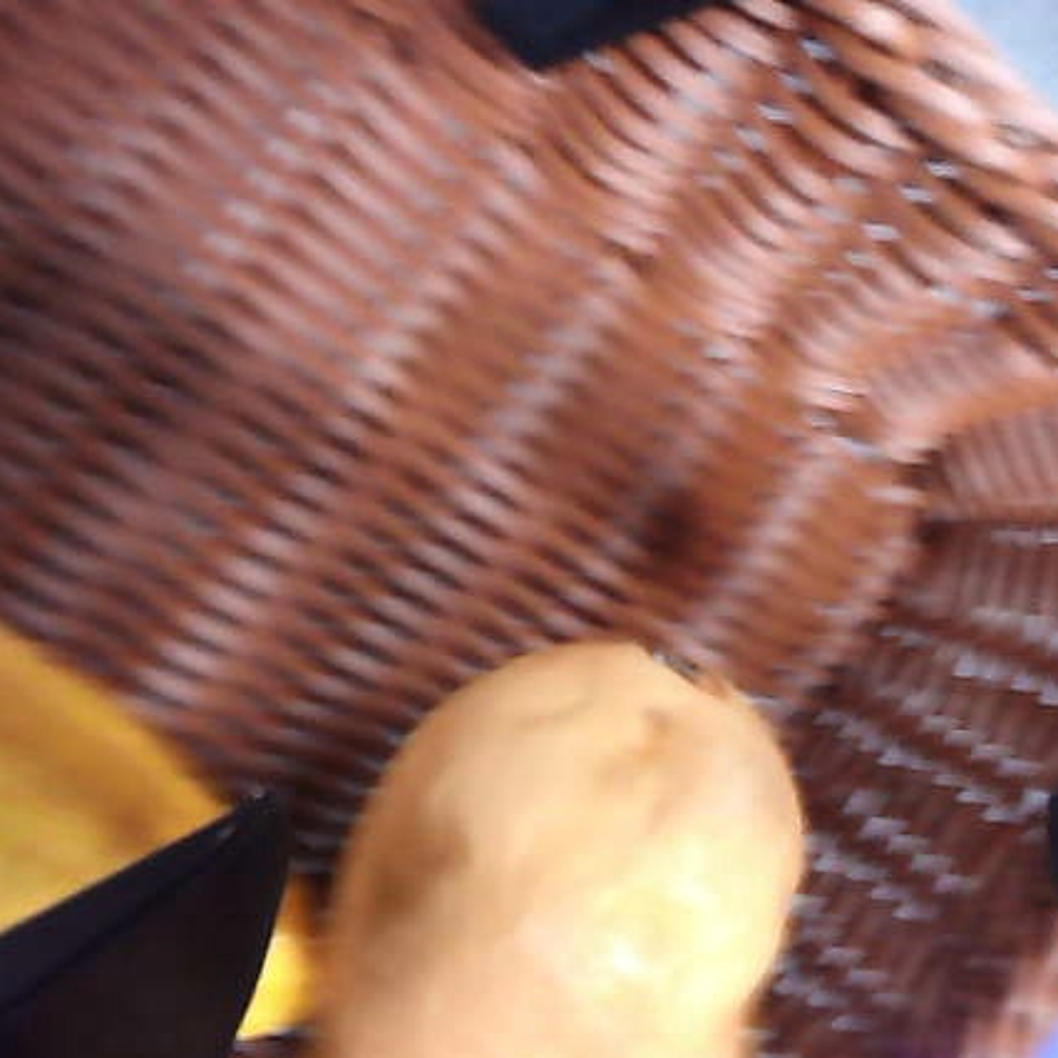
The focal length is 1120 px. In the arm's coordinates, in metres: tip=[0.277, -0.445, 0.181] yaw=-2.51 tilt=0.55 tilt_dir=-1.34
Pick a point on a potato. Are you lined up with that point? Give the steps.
Potato: at (572, 863)
Going straight down, the gripper lands at: (641, 817)
Offset right in the picture ≈ -0.009 m
Offset up in the picture ≈ -0.006 m
Picture right, in the arm's axes = (cos(yaw), sin(yaw)) = (cos(-2.51), sin(-2.51)) = (-0.807, -0.590)
Picture up, in the arm's axes = (-sin(yaw), cos(yaw)) = (0.590, -0.807)
Move = offset right × picture right + offset up × picture up = -0.009 × (-0.807, -0.590) + (-0.006) × (0.590, -0.807) = (0.004, 0.010) m
Goal = tip + move = (0.277, -0.445) + (0.004, 0.010) = (0.281, -0.435) m
Length of the move = √(0.004² + 0.010²) = 0.011 m
Lined up (within 0.02 m)? 0.011 < 0.02, so yes
